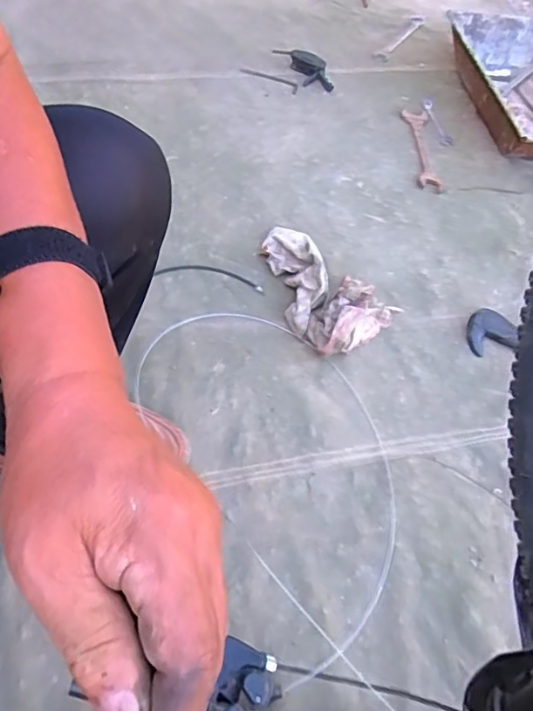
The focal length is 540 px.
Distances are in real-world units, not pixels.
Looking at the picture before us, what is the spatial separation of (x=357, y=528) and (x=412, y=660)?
142 mm

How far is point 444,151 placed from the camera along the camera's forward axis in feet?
3.627

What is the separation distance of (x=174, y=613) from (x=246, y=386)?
62.2cm

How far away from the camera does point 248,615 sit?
67.6 cm

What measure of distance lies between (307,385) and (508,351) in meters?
0.320

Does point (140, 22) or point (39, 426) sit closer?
point (39, 426)

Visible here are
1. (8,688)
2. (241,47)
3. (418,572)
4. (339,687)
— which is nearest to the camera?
(8,688)

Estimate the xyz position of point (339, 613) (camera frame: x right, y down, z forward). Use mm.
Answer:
(80, 290, 688)

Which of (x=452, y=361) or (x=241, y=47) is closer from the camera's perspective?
(x=452, y=361)

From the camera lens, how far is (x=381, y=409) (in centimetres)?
82.3

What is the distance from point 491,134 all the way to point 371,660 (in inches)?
37.25

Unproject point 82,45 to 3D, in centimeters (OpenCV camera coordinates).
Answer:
(-43.6, -73.8, 116.7)

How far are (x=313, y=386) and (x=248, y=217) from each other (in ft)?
1.105

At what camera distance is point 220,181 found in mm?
979

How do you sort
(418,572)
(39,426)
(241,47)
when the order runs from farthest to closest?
1. (241,47)
2. (418,572)
3. (39,426)

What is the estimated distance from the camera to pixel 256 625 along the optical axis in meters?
0.674

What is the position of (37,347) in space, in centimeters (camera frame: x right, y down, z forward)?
(-10.1, -0.4, 23.1)

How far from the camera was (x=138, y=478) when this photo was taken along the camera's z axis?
0.204m

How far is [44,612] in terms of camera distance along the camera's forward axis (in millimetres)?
191

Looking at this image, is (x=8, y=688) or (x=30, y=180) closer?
(x=30, y=180)

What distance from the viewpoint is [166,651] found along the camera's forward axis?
0.613 ft

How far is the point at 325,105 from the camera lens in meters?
1.143

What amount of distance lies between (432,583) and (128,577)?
2.020 ft
